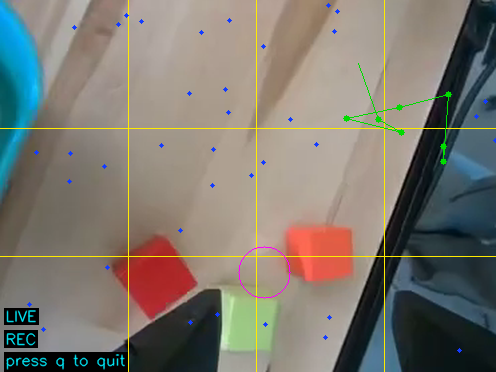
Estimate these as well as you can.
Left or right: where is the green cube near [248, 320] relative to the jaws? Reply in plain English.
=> Easy: left.
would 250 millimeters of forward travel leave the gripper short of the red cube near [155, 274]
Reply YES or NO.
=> NO
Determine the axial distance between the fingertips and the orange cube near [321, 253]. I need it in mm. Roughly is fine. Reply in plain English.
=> 143 millimeters ahead.
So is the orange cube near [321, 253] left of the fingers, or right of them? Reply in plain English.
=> For the orange cube near [321, 253], it's right.
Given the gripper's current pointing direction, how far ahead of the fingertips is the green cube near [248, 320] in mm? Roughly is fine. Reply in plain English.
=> Roughly 112 millimeters.
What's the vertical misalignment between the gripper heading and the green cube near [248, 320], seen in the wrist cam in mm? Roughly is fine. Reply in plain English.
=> 69 millimeters down in the wrist view.
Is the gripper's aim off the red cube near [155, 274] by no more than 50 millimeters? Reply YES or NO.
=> NO
